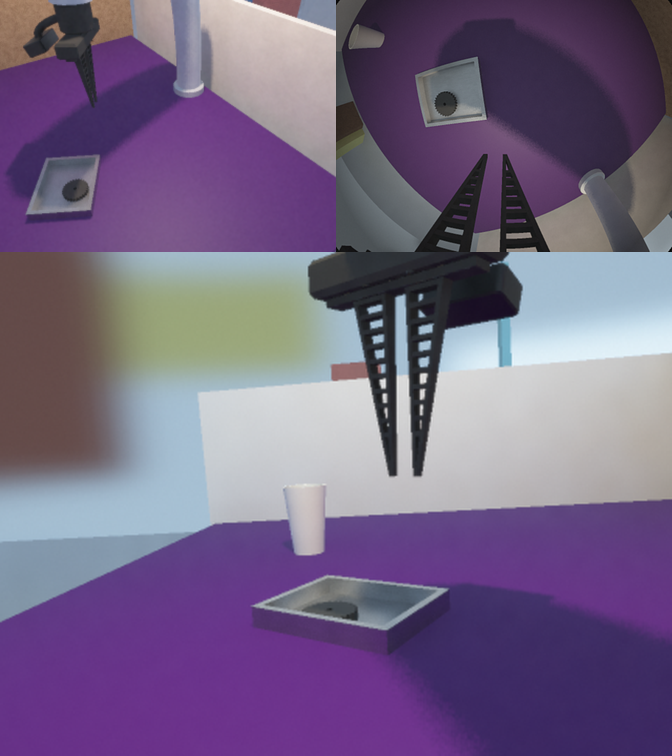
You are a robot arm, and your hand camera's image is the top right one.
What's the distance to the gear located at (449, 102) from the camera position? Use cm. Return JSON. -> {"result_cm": 23.9}
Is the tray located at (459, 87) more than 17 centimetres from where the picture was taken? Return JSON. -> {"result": true}
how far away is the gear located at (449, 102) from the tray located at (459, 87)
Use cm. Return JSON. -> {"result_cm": 3.5}
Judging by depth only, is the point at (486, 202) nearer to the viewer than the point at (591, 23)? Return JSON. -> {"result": false}
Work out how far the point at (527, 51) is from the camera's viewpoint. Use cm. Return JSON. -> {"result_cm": 21.3}
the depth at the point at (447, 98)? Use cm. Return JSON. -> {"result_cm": 23.6}
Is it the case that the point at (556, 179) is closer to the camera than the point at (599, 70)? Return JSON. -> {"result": false}
